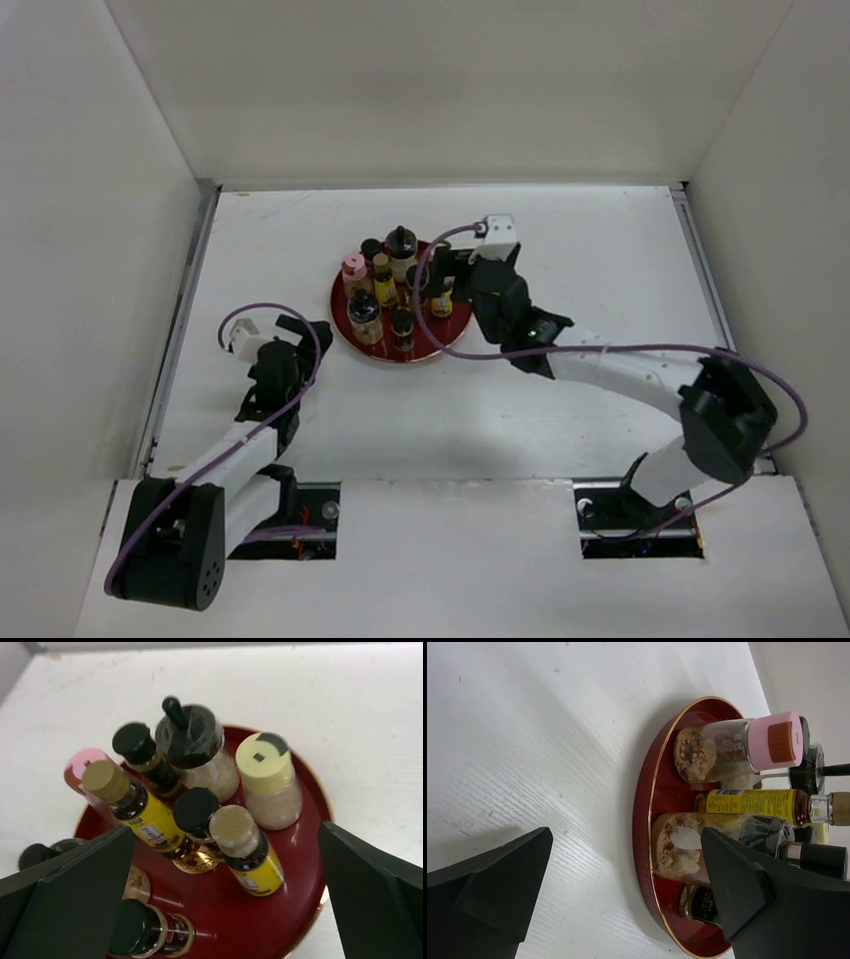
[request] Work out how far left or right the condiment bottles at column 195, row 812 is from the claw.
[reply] About 1.1 inches left.
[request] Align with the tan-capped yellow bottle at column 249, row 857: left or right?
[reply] Right, I think.
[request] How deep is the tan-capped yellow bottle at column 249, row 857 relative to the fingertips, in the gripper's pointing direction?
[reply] About 1.2 inches, forward only.
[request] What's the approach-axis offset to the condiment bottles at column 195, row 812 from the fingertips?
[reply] It's 3.1 inches.
